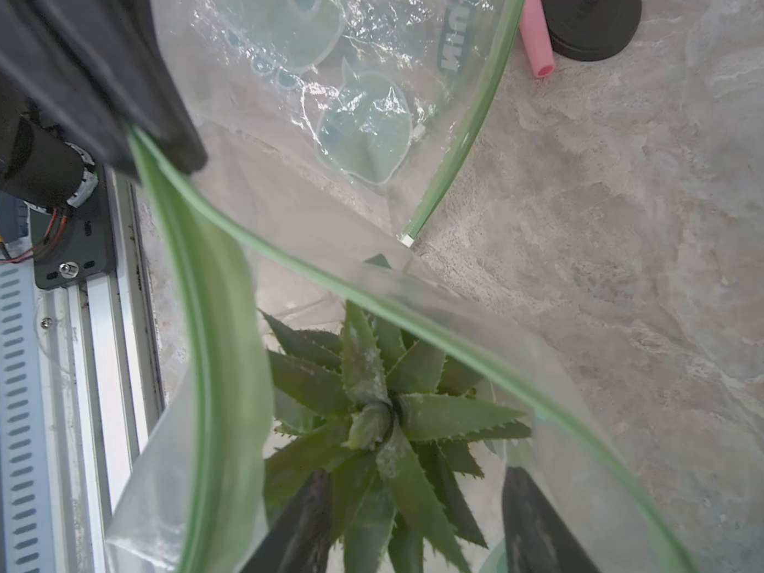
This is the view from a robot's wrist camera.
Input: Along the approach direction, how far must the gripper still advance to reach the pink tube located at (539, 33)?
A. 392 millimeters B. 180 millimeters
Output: A
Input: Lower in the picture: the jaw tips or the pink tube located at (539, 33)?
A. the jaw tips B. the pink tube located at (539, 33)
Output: A
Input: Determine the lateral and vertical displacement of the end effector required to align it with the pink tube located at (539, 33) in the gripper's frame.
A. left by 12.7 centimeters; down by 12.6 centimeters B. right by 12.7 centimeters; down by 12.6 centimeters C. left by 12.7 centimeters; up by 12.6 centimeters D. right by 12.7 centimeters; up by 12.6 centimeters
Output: D
